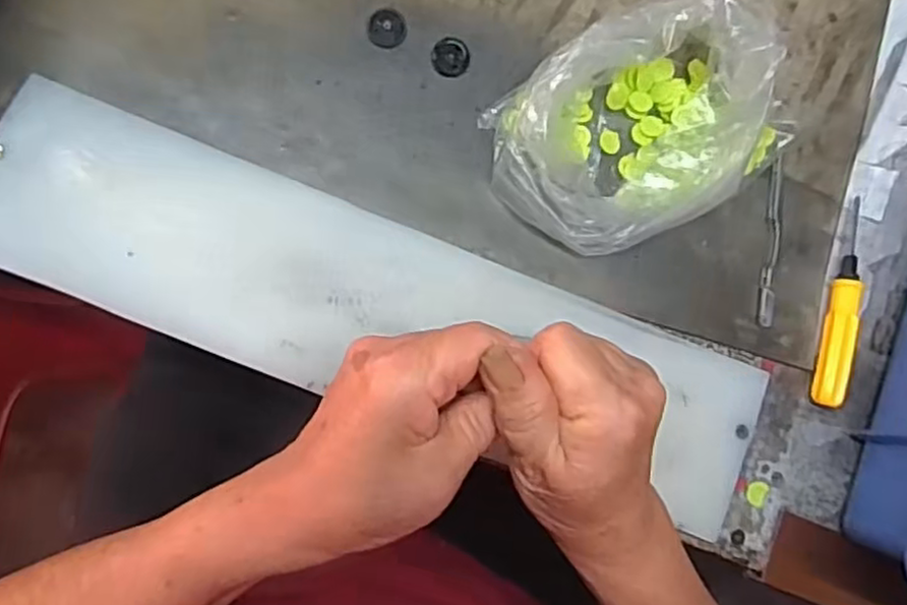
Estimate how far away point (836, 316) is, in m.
0.381
